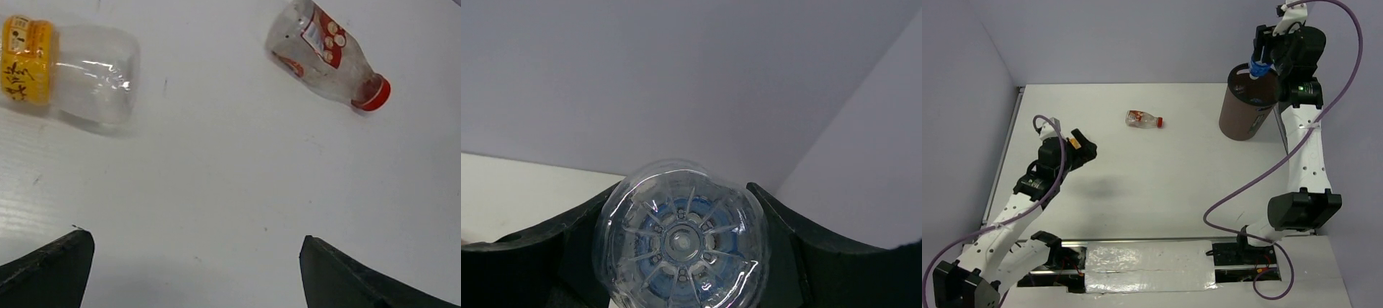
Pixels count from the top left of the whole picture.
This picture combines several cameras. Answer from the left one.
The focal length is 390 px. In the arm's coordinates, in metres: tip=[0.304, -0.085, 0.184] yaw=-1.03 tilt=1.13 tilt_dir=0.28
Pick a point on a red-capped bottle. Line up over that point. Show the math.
Red-capped bottle: at (325, 49)
Spot straight below the gripper: (94, 255)
Error right in the picture ≈ 0.195 m
Error up in the picture ≈ 0.202 m
Picture right, in the arm's axes = (cos(yaw), sin(yaw)) = (cos(-1.03), sin(-1.03)) = (0.515, -0.857)
Picture up, in the arm's axes = (-sin(yaw), cos(yaw)) = (0.857, 0.515)
Move = error right · picture right + error up · picture up = 0.195 · (0.515, -0.857) + 0.202 · (0.857, 0.515) = (0.274, -0.063) m
New position = tip + move = (0.304, -0.085) + (0.274, -0.063) = (0.578, -0.148) m
Length of the move = √(0.274² + (-0.063)²) = 0.281 m
Lined up before moving (within 0.02 m)? 0.281 ≥ 0.02, so no
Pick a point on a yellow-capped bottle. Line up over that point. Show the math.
Yellow-capped bottle: at (33, 54)
Spot straight below the gripper: (94, 255)
Error right in the picture ≈ -0.058 m
Error up in the picture ≈ 0.119 m
Picture right, in the arm's axes = (cos(yaw), sin(yaw)) = (cos(-1.03), sin(-1.03)) = (0.515, -0.857)
Picture up, in the arm's axes = (-sin(yaw), cos(yaw)) = (0.857, 0.515)
Move = error right · picture right + error up · picture up = -0.058 · (0.515, -0.857) + 0.119 · (0.857, 0.515) = (0.072, 0.111) m
New position = tip + move = (0.304, -0.085) + (0.072, 0.111) = (0.376, 0.026) m
Length of the move = √(0.072² + 0.111²) = 0.132 m
Lined up before moving (within 0.02 m)? 0.132 ≥ 0.02, so no
